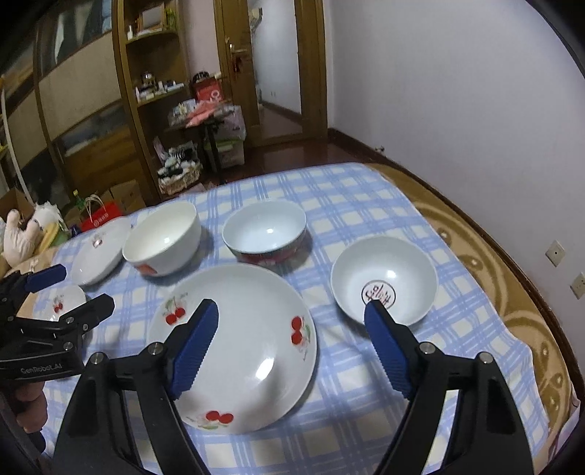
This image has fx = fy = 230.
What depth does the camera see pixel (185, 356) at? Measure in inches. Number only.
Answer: 2.9
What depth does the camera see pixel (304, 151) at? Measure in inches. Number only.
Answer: 71.8
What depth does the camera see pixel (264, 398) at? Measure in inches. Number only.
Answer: 6.9
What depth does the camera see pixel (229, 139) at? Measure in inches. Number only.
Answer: 56.2
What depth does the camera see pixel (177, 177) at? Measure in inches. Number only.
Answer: 45.1
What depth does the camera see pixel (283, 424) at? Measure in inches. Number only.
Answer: 6.3
